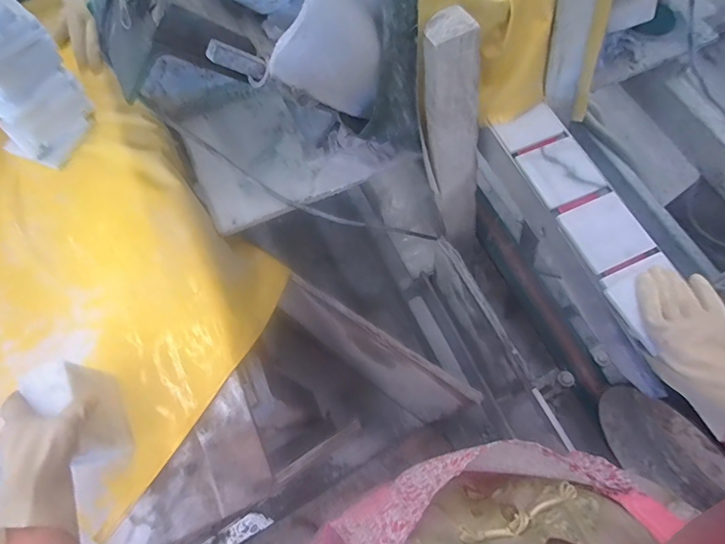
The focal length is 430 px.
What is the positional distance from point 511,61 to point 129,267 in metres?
0.635

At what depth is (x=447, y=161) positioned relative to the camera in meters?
0.693

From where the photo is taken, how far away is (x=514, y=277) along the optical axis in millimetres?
918

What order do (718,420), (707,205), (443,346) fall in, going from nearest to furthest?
1. (718,420)
2. (443,346)
3. (707,205)

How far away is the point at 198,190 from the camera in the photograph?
2.244 ft

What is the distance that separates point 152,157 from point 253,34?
0.271 m

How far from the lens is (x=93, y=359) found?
21.60 inches

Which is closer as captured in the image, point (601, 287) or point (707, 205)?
point (601, 287)

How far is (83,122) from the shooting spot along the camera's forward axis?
2.197 ft

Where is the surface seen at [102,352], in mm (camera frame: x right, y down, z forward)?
(-341, 106, 555)

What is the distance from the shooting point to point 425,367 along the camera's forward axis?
71.5 cm

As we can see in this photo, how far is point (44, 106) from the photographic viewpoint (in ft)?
1.969

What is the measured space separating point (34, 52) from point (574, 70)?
79.9 cm

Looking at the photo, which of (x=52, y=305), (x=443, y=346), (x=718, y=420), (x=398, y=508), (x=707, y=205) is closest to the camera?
(x=398, y=508)

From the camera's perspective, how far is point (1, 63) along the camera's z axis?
0.533m

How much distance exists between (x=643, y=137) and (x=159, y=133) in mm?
1729

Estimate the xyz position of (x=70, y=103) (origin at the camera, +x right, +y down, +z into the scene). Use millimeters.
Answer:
(-439, -252, 634)

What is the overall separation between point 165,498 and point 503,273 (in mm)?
739

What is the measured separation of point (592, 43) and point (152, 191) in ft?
2.389

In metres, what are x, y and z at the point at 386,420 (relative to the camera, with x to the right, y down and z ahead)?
(0.067, 0.432, 1.247)

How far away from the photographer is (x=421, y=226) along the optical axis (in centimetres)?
143.3

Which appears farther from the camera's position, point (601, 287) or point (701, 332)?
point (601, 287)
